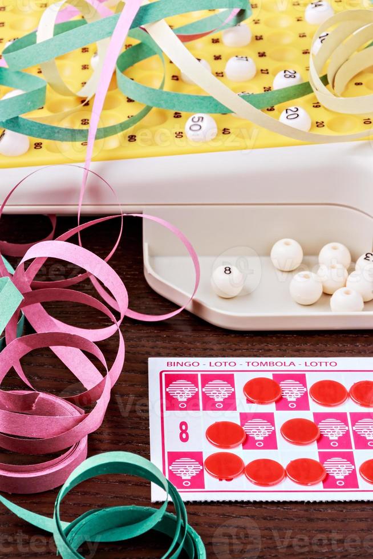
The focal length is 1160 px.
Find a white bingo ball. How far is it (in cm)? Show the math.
Location: (227, 281)
Opposite edges: (219, 266), (234, 296)
Span in the image = √((234 − 219)² + (296 − 266)²) = 34 px
Real span ≈ 1.4 cm
Distance from the camera = focal length × real span ÷ span in the image = 1160 × 1.4 ÷ 34 = 47.8 cm
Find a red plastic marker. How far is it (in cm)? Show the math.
Location: (305, 472)
Opposite edges: (286, 469), (325, 474)
Span in the image = √((325 − 286)² + (474 − 469)²) = 39 px
Real span ≈ 1.4 cm
Distance from the camera = focal length × real span ÷ span in the image = 1160 × 1.4 ÷ 39 = 41.6 cm
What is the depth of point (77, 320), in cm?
46.7
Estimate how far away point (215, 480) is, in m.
0.411
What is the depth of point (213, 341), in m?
0.458
